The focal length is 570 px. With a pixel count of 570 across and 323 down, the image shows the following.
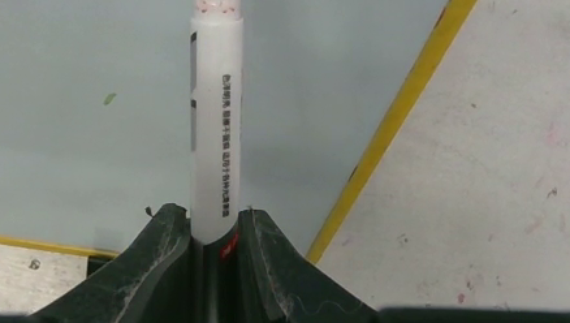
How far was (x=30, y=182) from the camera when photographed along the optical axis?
207 mm

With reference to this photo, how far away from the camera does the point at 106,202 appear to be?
0.219 metres

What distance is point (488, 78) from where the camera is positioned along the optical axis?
12.28 inches

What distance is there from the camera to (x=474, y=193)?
31.3 cm

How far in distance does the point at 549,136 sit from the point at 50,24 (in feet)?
0.882

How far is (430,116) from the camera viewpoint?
0.307 meters

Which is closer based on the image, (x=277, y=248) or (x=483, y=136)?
(x=277, y=248)

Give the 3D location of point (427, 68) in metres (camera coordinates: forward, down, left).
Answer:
(0.162, -0.026, -0.039)

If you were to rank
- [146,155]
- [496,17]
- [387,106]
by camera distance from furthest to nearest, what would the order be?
[496,17] → [146,155] → [387,106]

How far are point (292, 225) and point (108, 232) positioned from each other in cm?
7.9

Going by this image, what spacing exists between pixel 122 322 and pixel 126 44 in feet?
0.339

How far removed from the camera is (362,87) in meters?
0.169

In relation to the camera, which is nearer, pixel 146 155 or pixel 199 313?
pixel 199 313

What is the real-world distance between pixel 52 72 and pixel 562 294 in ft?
0.950

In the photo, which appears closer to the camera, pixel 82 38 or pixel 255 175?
pixel 82 38

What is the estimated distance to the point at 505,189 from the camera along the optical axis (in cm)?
31.6

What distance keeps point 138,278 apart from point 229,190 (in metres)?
0.030

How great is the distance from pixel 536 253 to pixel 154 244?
0.883 feet

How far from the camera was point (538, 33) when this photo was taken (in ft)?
1.036

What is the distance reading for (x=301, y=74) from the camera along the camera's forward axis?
16.5 cm

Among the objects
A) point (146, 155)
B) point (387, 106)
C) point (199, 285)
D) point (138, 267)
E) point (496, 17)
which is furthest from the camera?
point (496, 17)

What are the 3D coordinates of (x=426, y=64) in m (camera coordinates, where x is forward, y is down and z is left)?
(0.161, -0.027, -0.039)

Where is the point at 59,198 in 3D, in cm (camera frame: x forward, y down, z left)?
(21.6, 1.5, 9.0)
